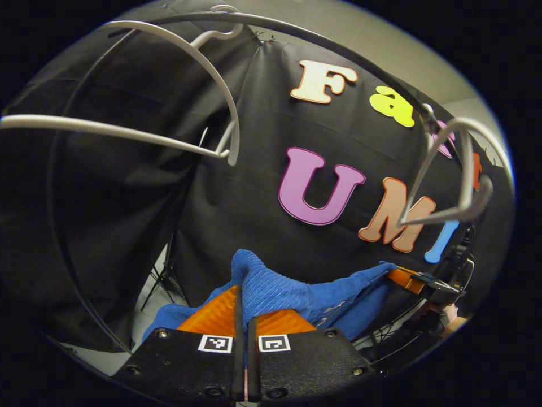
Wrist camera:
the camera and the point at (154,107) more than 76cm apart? No.
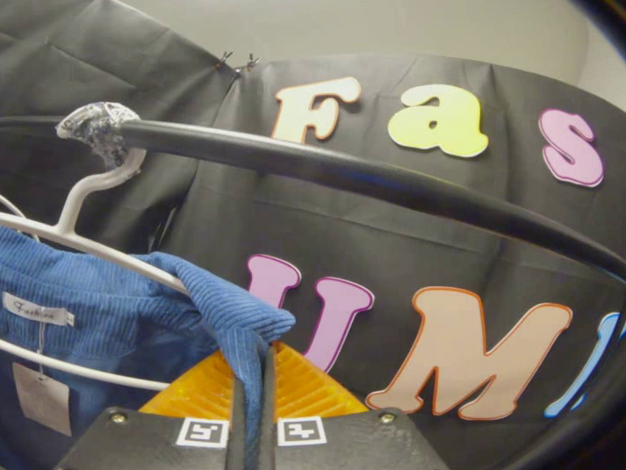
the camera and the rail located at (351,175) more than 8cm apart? Yes.
